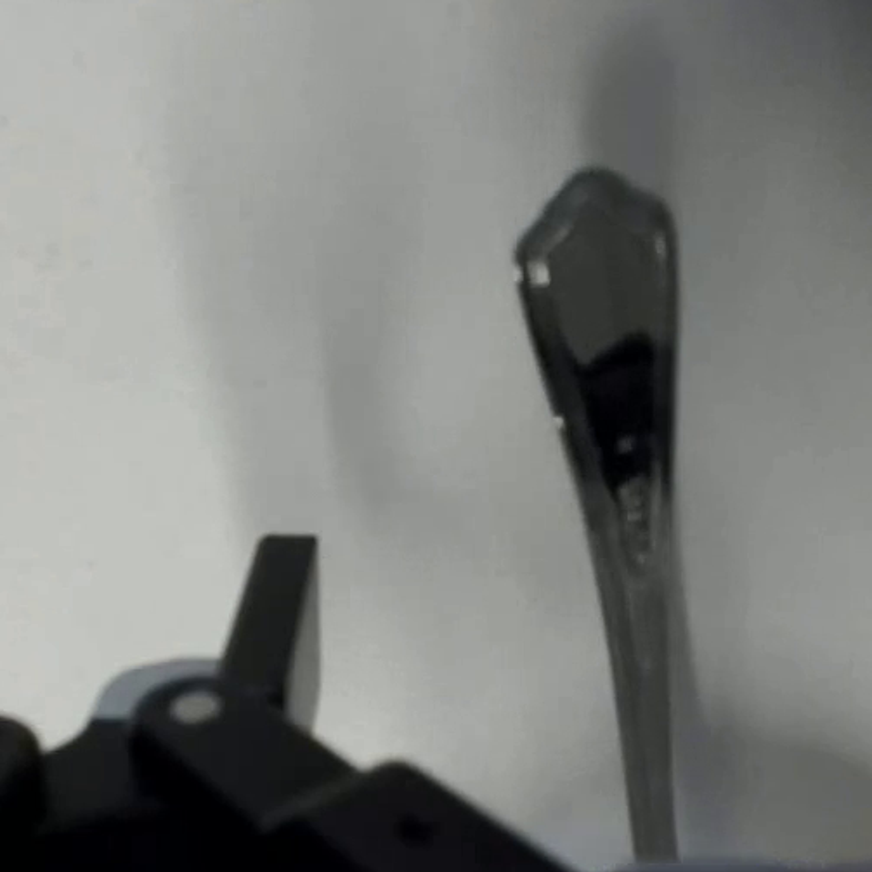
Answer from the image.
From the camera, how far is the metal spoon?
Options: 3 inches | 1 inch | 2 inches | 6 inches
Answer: 6 inches
